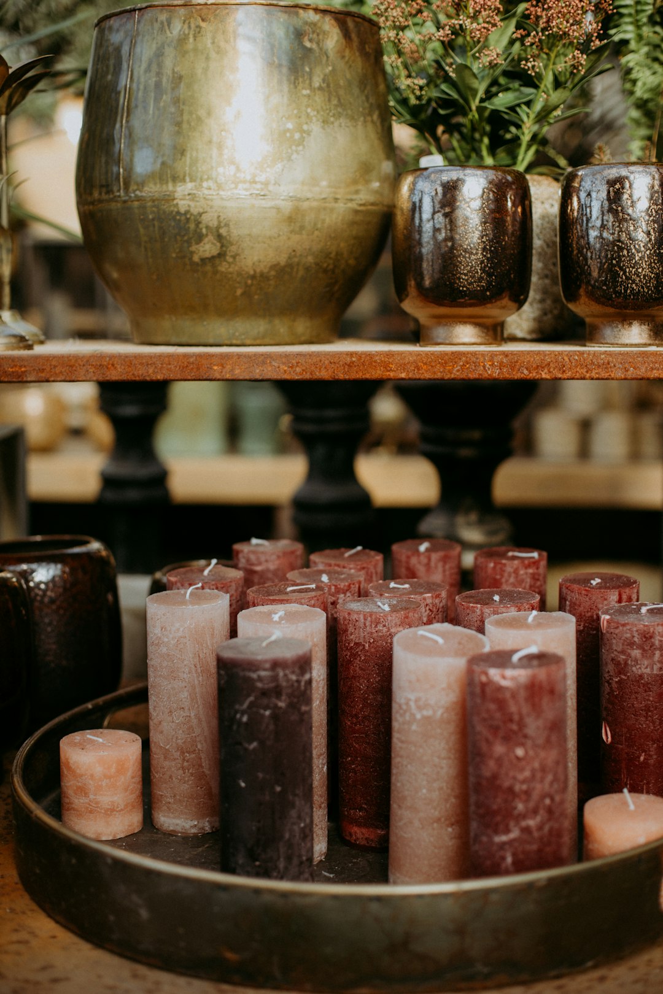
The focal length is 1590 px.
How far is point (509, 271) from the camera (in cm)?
124.3
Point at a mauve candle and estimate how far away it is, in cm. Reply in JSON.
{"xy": [430, 756], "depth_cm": 112.2}
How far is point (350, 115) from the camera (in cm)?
127.0
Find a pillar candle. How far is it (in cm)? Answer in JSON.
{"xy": [317, 641], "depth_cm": 119.8}
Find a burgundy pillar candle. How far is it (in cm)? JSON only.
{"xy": [368, 711], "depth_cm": 121.3}
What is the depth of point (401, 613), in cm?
120.6
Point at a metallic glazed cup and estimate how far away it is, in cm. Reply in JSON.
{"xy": [462, 250], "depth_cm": 123.0}
